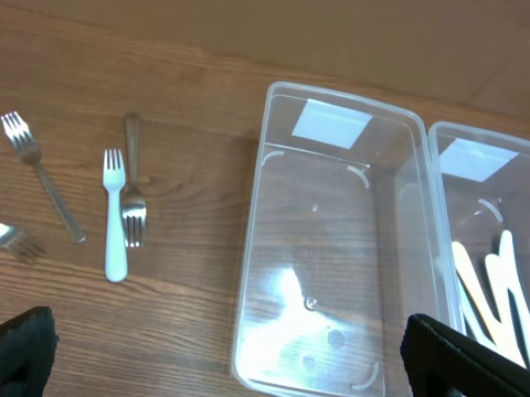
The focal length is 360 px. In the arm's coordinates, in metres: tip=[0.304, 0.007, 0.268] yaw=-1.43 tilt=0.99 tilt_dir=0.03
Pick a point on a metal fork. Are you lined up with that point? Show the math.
Metal fork: at (27, 148)
Going straight down, the gripper lands at: (179, 382)
Error right in the image ≈ -0.199 m
Error up in the image ≈ 0.244 m
Image right, in the arm's axes = (cos(yaw), sin(yaw)) = (cos(-1.43), sin(-1.43)) = (0.140, -0.990)
Image up, in the arm's axes = (-sin(yaw), cos(yaw)) = (0.990, 0.140)
Move = error right · image right + error up · image up = -0.199 · (0.140, -0.990) + 0.244 · (0.990, 0.140) = (0.214, 0.231) m
New position = tip + move = (0.304, 0.007) + (0.214, 0.231) = (0.518, 0.238) m
Length of the move = √(0.214² + 0.231²) = 0.315 m
Lined up (within 0.02 m)? 0.315 ≥ 0.02, so no
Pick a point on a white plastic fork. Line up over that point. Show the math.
White plastic fork: at (113, 171)
Going straight down, the gripper lands at: (179, 382)
Error right in the image ≈ -0.095 m
Error up in the image ≈ 0.222 m
Image right, in the arm's axes = (cos(yaw), sin(yaw)) = (cos(-1.43), sin(-1.43)) = (0.140, -0.990)
Image up, in the arm's axes = (-sin(yaw), cos(yaw)) = (0.990, 0.140)
Move = error right · image right + error up · image up = -0.095 · (0.140, -0.990) + 0.222 · (0.990, 0.140) = (0.206, 0.125) m
New position = tip + move = (0.304, 0.007) + (0.206, 0.125) = (0.510, 0.132) m
Length of the move = √(0.206² + 0.125²) = 0.241 m
Lined up before moving (within 0.02 m)? 0.241 ≥ 0.02, so no
